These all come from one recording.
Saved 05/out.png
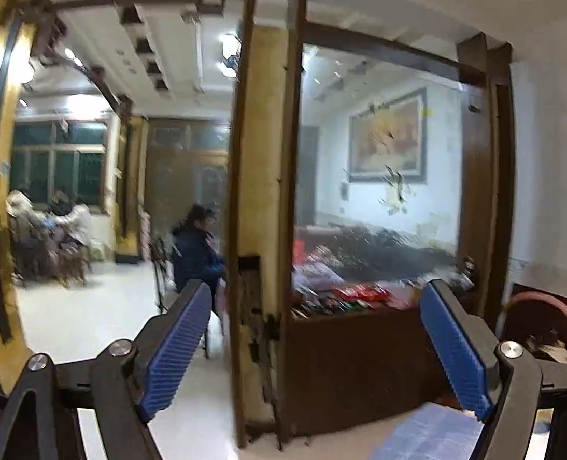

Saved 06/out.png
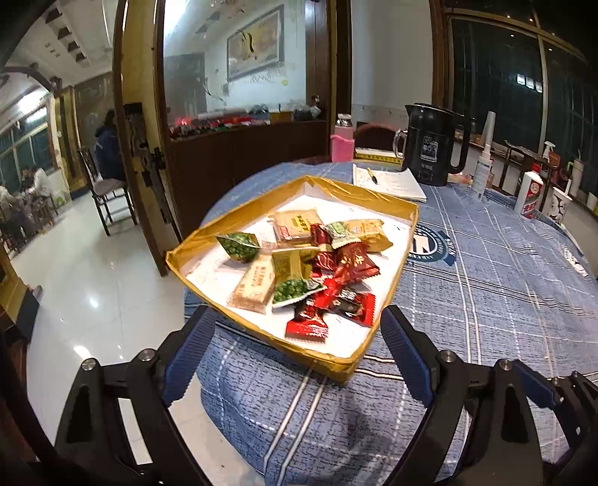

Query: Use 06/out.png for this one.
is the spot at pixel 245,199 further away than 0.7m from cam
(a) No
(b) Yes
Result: a
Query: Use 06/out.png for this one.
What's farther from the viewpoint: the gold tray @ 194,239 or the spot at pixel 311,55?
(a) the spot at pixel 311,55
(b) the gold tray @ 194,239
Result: a
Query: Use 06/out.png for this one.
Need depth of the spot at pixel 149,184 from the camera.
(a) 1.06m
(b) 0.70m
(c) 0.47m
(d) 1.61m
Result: a
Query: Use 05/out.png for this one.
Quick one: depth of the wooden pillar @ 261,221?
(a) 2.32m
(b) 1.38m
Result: b
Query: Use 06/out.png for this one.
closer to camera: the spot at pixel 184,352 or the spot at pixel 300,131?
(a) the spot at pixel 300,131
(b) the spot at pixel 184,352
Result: b
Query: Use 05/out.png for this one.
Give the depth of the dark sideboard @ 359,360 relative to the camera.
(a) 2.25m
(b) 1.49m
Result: b
